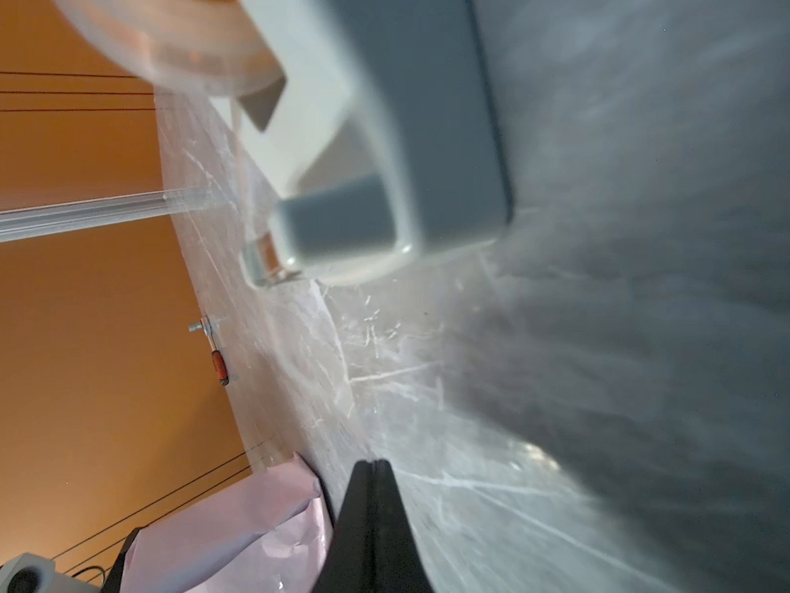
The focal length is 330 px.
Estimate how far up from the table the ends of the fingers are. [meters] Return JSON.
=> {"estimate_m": 0.029}
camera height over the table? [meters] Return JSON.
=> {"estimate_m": 0.062}
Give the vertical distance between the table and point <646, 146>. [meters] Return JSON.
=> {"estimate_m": 0.000}
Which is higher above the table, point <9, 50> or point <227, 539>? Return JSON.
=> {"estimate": "point <9, 50>"}
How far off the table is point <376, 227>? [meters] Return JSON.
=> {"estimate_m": 0.030}
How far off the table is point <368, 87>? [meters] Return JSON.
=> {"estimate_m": 0.028}
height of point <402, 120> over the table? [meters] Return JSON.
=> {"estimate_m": 0.024}
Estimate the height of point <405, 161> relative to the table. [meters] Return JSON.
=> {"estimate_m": 0.024}
